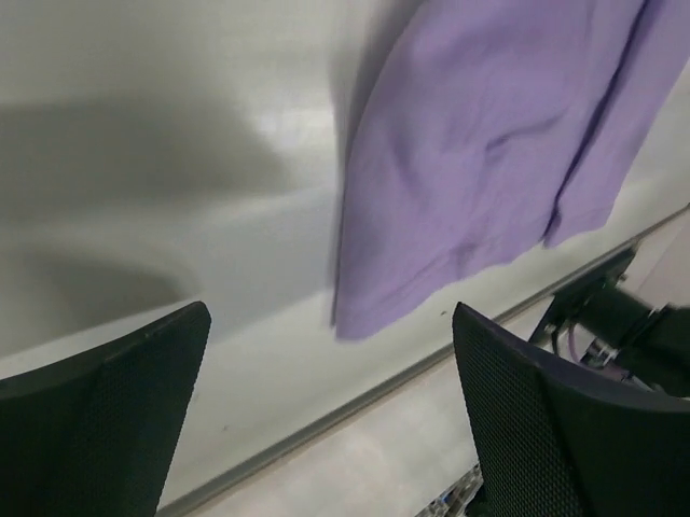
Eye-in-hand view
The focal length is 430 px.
The real-world distance between point (647, 369) and point (597, 126) is approximately 29 cm.
Of point (189, 41) and point (597, 126), the camera is farther from point (597, 126).
The straight-line distance between point (73, 73) and point (525, 282) is 35 cm.
Taking depth into account, point (523, 439) and point (189, 41) are 12 cm apart.
The depth gap between point (73, 73) and the farther point (647, 369) is 33 cm.
